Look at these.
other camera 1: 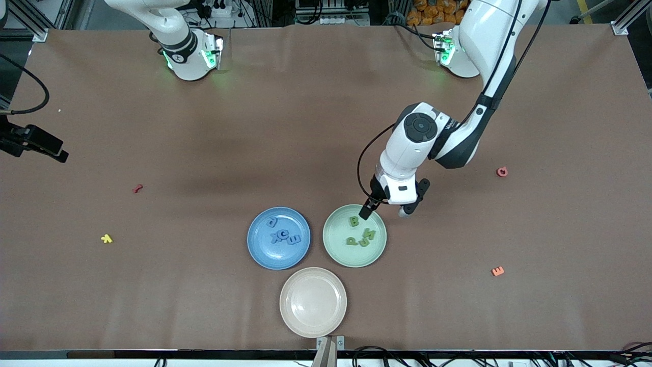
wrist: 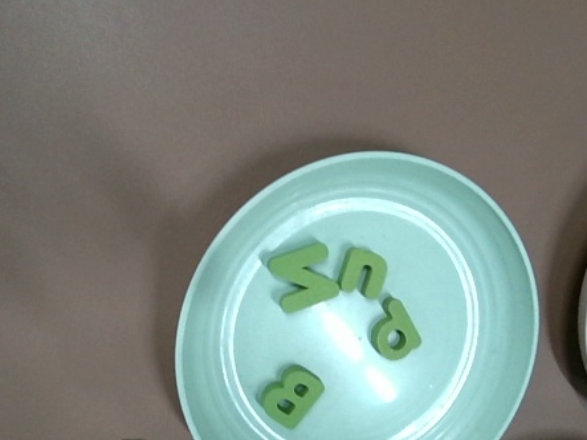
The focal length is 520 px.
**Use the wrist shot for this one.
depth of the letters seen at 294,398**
10.7 inches

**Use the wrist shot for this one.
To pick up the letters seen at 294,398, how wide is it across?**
1.2 inches

